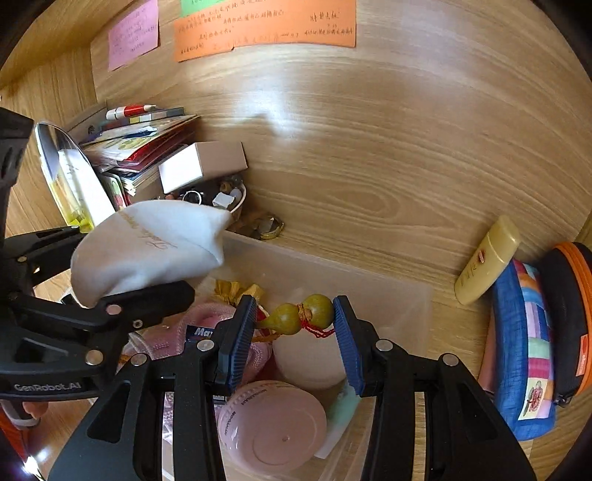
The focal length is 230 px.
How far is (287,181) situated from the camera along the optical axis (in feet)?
0.808

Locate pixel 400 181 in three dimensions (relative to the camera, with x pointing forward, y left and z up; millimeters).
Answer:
(196, -103, 61)

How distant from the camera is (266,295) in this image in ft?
0.651

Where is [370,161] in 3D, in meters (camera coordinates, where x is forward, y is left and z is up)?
(0.196, -0.073, 0.079)

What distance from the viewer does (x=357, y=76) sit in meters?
0.148

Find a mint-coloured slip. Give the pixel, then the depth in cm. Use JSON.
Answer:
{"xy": [342, 407], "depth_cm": 11.9}

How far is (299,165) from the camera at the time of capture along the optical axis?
22.9 cm

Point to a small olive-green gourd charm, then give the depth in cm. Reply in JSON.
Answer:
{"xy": [299, 316], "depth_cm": 10.9}

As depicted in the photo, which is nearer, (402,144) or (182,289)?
(182,289)

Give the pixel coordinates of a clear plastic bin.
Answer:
(333, 269)

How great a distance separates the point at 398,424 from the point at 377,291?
0.107 m

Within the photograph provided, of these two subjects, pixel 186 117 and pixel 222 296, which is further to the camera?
pixel 186 117

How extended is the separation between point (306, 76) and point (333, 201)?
5.25 inches

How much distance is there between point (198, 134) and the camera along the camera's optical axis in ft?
0.808

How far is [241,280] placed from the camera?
0.203 meters

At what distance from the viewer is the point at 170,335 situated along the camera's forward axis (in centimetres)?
12.6

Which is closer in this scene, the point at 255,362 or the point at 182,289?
the point at 182,289

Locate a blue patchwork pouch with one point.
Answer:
(525, 355)

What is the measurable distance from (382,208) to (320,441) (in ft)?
0.696

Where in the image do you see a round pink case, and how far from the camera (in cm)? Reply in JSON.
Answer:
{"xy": [272, 429], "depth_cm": 8.8}

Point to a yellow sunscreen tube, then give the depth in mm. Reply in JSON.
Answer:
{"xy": [488, 259], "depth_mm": 155}

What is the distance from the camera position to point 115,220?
11.3cm
